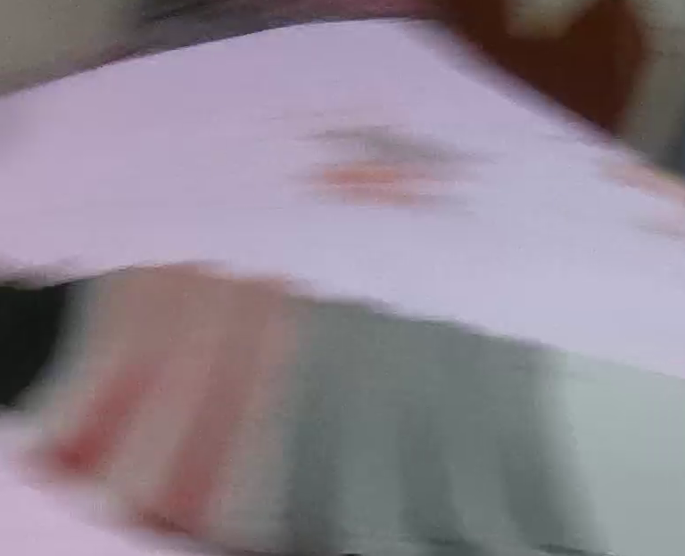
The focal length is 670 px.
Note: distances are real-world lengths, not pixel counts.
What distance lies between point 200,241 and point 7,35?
1.697 meters

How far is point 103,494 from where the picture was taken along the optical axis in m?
0.186

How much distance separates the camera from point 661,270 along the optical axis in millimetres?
371

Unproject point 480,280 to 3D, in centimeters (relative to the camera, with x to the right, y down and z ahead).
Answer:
(6.5, 0.1, 31.7)

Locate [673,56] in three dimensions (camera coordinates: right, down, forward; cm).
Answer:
(74.6, -56.3, 140.5)

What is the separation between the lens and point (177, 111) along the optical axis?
1.379 feet

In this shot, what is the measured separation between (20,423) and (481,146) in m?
0.362

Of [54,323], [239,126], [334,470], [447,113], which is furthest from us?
[447,113]

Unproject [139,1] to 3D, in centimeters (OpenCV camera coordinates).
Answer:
(-63.4, -84.2, 183.7)

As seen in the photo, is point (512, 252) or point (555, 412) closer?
point (555, 412)

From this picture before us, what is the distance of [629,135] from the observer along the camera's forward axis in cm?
151.1

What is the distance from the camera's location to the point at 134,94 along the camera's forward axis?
0.432m

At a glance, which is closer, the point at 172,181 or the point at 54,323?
the point at 54,323

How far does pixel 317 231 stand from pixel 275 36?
0.976 feet

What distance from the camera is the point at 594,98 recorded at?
154.3cm

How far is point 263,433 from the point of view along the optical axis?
0.701ft

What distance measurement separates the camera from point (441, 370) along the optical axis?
253mm

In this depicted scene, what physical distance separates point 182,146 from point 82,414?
0.212m

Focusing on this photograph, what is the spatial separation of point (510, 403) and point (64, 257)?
0.648 ft

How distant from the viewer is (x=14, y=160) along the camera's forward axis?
1.127 ft

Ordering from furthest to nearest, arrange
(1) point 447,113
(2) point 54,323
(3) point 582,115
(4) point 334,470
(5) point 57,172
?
(3) point 582,115 > (1) point 447,113 > (5) point 57,172 > (2) point 54,323 > (4) point 334,470

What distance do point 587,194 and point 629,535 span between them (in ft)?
0.975

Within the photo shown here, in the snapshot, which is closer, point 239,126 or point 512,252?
point 512,252
